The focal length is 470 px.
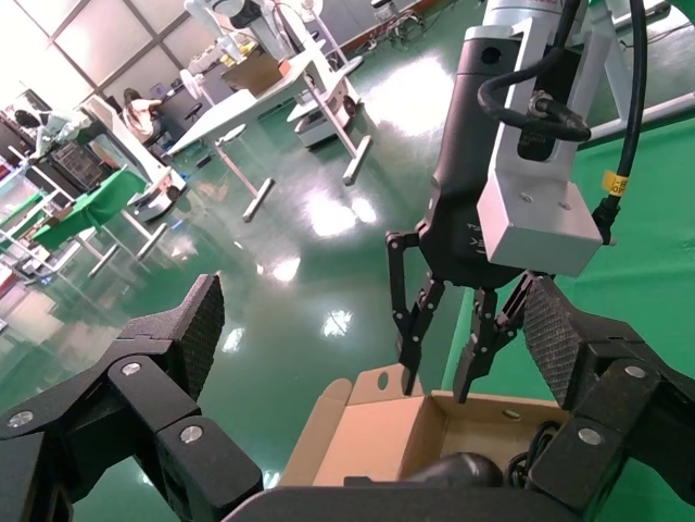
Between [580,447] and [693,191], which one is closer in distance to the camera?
[580,447]

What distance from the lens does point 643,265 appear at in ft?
1.82

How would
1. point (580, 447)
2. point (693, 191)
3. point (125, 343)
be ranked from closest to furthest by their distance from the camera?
point (580, 447) → point (125, 343) → point (693, 191)

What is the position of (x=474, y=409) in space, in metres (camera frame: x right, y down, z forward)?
(0.141, 0.165, 0.525)

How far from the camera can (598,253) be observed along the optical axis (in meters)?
0.60

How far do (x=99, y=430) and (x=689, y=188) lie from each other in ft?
2.32

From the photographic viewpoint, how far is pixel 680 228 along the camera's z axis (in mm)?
563

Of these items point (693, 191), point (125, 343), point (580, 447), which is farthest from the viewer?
point (693, 191)

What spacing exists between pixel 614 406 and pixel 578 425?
0.039 feet

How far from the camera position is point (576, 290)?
58.5 centimetres

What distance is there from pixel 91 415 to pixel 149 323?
0.100 feet

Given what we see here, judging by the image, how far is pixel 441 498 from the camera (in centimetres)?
6.9

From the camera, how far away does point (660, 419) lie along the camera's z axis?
9.9 cm

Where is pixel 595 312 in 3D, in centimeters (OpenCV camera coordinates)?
(28.9, 6.0, 55.0)

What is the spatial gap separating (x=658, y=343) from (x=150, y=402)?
53.4 centimetres

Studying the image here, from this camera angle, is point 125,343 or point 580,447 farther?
point 125,343

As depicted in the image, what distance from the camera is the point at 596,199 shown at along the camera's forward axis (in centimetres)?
67.3

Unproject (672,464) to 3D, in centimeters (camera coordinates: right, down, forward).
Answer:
(6.9, 4.4, 10.0)

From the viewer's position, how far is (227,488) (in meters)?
0.07

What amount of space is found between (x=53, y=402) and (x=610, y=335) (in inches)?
5.18

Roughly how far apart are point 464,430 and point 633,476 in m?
0.17

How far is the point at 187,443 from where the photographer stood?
84mm

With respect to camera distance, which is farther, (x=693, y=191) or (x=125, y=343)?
(x=693, y=191)
